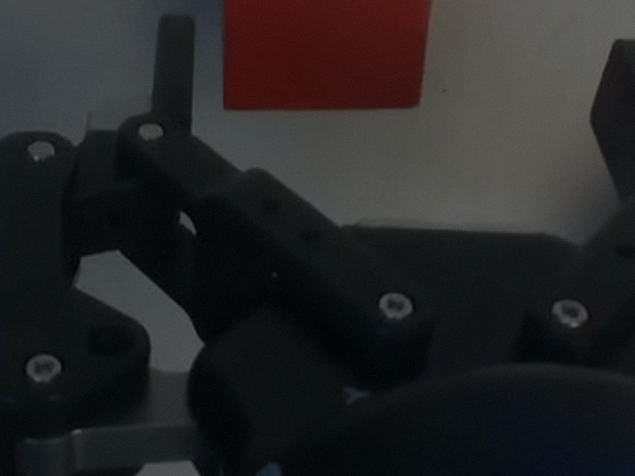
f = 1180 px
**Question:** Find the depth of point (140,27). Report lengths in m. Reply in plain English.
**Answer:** Looks like 0.332 metres.

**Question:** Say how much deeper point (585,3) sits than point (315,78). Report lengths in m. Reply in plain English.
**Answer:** 0.047 metres behind.

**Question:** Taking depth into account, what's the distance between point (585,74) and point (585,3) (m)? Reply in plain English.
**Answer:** That's roughly 0.023 metres.

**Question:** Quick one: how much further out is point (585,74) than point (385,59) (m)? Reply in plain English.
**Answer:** Roughly 0.062 metres.

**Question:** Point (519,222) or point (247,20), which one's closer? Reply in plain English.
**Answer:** Point (247,20) is closer to the camera.

